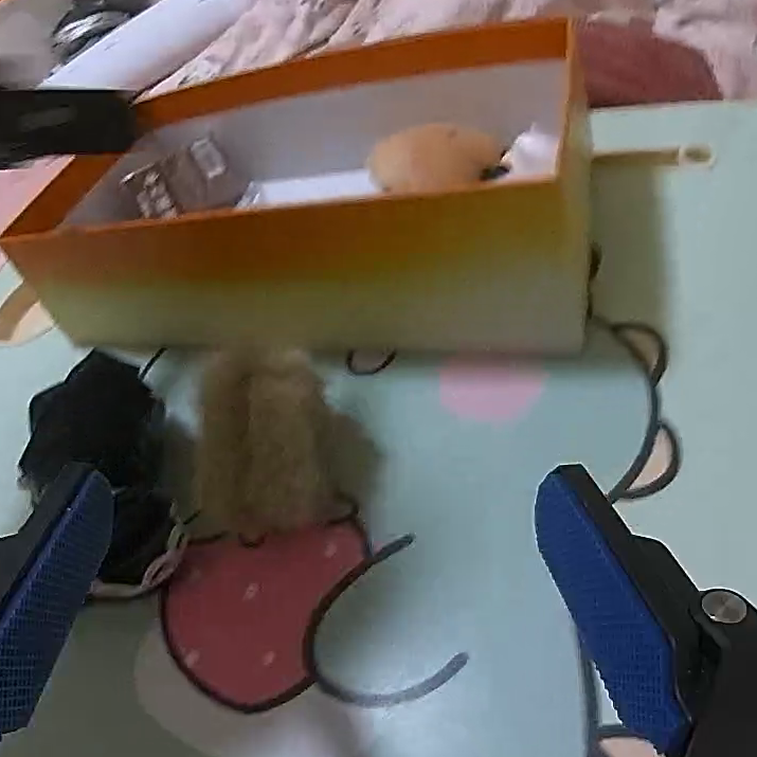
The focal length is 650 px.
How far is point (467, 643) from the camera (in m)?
0.14
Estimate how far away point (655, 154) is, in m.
0.25
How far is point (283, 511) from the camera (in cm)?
17.5
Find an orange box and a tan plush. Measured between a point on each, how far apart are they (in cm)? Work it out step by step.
Orange box: pixel (479, 268), depth ≈ 18.3 cm
Tan plush: pixel (260, 460), depth ≈ 17.6 cm
Difference across the image ≈ 8.2 cm
Depth difference = 18.3 - 17.6 = 0.7 cm
Straight-line distance = √(difference across the image² + depth difference²) = √(8.2² + 0.7²) = 8.2 cm
